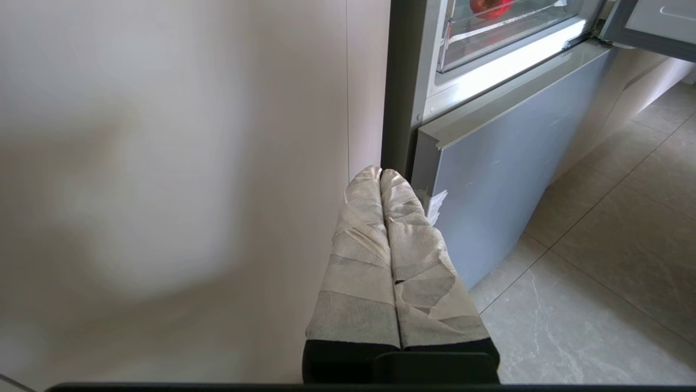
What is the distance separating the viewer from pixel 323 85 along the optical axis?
0.41m

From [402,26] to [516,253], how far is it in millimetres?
1161

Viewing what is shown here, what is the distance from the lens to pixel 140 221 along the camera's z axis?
1.152 ft

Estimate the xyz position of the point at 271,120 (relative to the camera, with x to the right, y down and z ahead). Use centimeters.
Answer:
(-8.4, -8.6, 38.6)

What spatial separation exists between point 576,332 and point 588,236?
448mm

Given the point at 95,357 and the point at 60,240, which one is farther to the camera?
the point at 95,357

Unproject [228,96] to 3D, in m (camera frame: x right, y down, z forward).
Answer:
(-0.114, -0.097, 0.338)

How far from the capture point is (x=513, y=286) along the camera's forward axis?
1.26 meters

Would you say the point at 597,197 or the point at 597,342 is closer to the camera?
the point at 597,342

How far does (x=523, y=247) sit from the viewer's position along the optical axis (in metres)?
1.38

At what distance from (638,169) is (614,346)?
1.00 meters

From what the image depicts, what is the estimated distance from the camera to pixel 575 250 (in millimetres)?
1366

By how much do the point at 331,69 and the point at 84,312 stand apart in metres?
0.37

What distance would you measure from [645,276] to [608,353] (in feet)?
1.27

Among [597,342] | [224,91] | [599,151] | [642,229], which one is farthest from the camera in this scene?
[599,151]

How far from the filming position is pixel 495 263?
1207mm

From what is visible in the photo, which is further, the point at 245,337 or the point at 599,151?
the point at 599,151

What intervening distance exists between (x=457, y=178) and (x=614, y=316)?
1017 mm

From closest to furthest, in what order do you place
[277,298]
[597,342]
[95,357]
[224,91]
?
1. [224,91]
2. [95,357]
3. [277,298]
4. [597,342]

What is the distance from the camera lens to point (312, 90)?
400 mm

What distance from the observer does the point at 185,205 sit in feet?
1.23

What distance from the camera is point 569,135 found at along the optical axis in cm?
90.8

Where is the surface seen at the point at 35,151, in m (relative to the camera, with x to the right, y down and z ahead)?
(-0.233, -0.035, 0.261)
